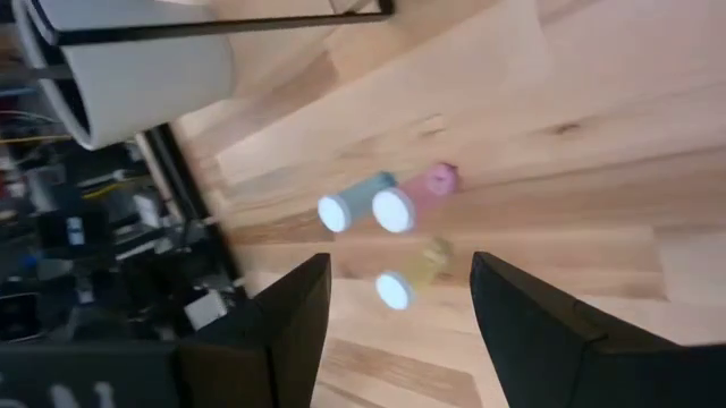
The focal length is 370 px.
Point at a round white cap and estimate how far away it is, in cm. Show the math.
Position in the image: (394, 289)
Edge pixels: (380, 275), (409, 304)
Apparent size = sqrt((409 - 380)**2 + (304 - 275)**2) = 41 px
Actual size ~ 2.7 cm
Distance = focal length * actual size / apparent size = 370 * 2.7 / 41 = 24.4 cm
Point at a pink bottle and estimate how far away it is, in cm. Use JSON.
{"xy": [402, 202], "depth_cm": 21.0}
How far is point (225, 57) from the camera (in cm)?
37.3
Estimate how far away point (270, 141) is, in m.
0.387
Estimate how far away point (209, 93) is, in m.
0.379
